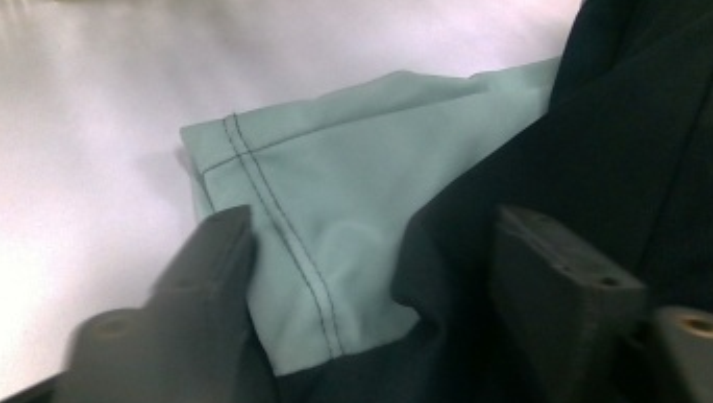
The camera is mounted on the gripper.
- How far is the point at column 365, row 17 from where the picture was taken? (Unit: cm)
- 16.7 centimetres
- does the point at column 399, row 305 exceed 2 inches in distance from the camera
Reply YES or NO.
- YES
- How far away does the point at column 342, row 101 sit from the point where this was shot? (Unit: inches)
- 4.8 inches
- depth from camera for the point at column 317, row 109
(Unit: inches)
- 4.7 inches
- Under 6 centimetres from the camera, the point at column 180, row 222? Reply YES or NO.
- NO
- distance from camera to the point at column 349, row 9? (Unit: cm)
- 17.0 centimetres
